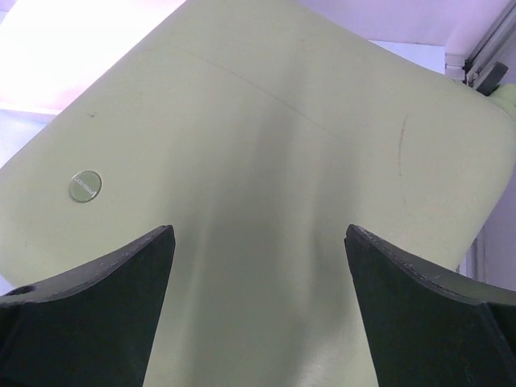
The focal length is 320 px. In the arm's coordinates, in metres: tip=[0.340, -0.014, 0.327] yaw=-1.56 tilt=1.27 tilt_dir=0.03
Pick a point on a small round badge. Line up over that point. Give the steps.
Small round badge: pixel (85, 187)
Where the gripper would land: (267, 259)
Offset right in the image ≈ -0.146 m
Offset up in the image ≈ 0.060 m
Image right, in the arm's axes = (cos(yaw), sin(yaw)) = (cos(-1.56), sin(-1.56)) = (0.011, -1.000)
Image up, in the arm's axes = (-sin(yaw), cos(yaw)) = (1.000, 0.011)
Move = offset right × image right + offset up × image up = -0.146 × (0.011, -1.000) + 0.060 × (1.000, 0.011) = (0.058, 0.147) m
New position = tip + move = (0.340, -0.014) + (0.058, 0.147) = (0.398, 0.133) m
Distance to move = √(0.058² + 0.147²) = 0.158 m
Already lined up (within 0.02 m)? 0.158 ≥ 0.02, so no
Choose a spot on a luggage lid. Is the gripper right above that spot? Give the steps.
Luggage lid: pixel (266, 161)
Where the gripper would land: (267, 259)
Offset right in the image ≈ 0.001 m
Offset up in the image ≈ 0.079 m
Image right, in the arm's axes = (cos(yaw), sin(yaw)) = (cos(-1.56), sin(-1.56)) = (0.011, -1.000)
Image up, in the arm's axes = (-sin(yaw), cos(yaw)) = (1.000, 0.011)
Move = offset right × image right + offset up × image up = 0.001 × (0.011, -1.000) + 0.079 × (1.000, 0.011) = (0.079, 0.000) m
New position = tip + move = (0.340, -0.014) + (0.079, 0.000) = (0.419, -0.014) m
Distance to move = √(0.079² + 0.000²) = 0.079 m
Lined up (within 0.02 m)? 0.079 ≥ 0.02, so no
